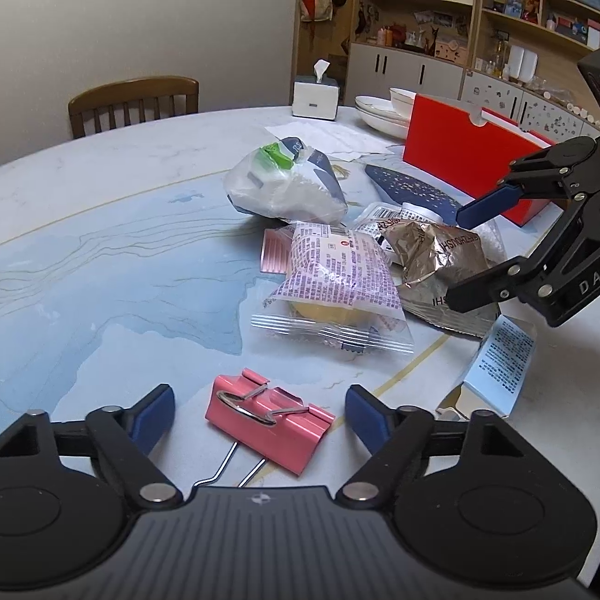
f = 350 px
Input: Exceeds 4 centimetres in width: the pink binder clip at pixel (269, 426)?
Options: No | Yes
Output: No
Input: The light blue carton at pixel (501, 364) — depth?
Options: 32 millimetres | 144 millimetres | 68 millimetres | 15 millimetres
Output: 144 millimetres
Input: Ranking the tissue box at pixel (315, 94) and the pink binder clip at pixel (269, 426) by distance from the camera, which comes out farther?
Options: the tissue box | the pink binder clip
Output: the tissue box
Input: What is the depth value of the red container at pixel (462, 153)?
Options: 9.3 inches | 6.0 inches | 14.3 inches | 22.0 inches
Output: 14.3 inches
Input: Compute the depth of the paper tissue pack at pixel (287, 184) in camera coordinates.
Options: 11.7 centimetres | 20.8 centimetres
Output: 20.8 centimetres
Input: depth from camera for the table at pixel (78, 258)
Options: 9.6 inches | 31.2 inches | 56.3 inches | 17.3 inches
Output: 9.6 inches
